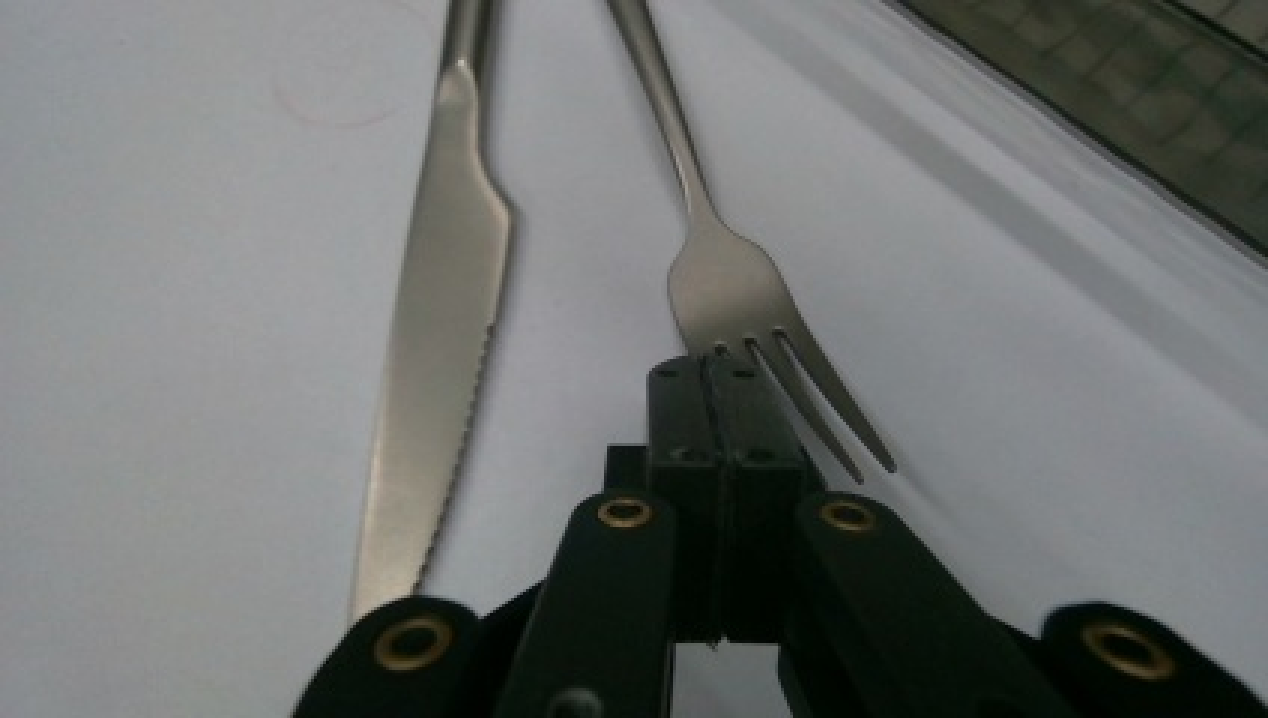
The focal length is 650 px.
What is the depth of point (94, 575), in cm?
11.6
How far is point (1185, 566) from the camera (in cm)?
10.8
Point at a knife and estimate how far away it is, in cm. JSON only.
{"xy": [459, 222], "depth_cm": 13.7}
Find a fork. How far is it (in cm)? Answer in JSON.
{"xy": [737, 315], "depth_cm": 11.9}
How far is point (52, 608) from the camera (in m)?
0.114
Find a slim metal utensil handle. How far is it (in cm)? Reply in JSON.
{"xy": [650, 58], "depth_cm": 14.9}
